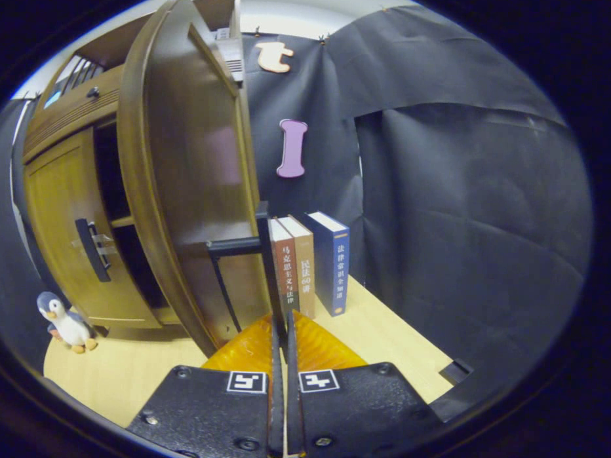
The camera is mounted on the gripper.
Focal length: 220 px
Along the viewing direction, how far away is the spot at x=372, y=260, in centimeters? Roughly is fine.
111 cm.
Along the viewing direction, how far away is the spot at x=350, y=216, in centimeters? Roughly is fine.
115 cm.
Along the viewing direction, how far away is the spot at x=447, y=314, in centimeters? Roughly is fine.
58 cm.
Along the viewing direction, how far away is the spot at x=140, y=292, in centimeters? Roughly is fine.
32 cm.
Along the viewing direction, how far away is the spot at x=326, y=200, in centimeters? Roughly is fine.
110 cm.
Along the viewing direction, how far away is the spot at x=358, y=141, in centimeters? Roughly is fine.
101 cm.
